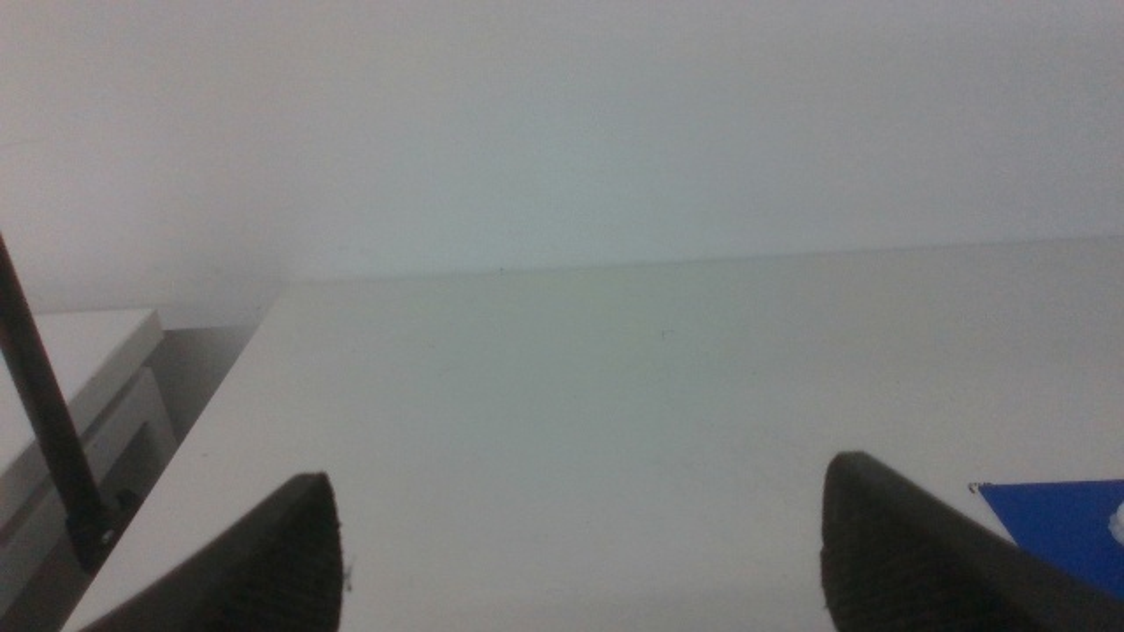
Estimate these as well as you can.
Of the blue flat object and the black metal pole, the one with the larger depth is the black metal pole.
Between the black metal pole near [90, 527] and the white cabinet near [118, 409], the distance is 13.5 cm.
